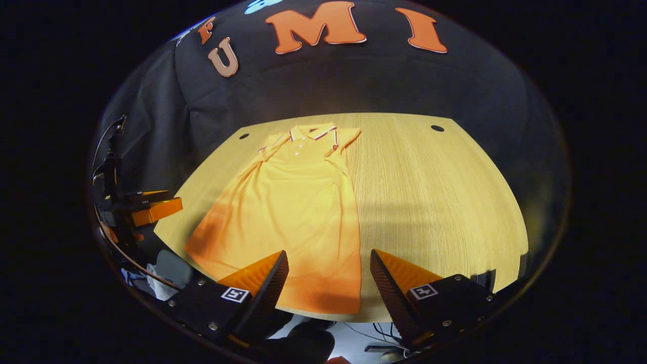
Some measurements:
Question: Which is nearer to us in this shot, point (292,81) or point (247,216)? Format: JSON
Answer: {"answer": "point (247,216)"}

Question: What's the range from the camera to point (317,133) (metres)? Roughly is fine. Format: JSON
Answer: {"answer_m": 0.52}

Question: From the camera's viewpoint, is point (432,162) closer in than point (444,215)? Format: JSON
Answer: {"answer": false}

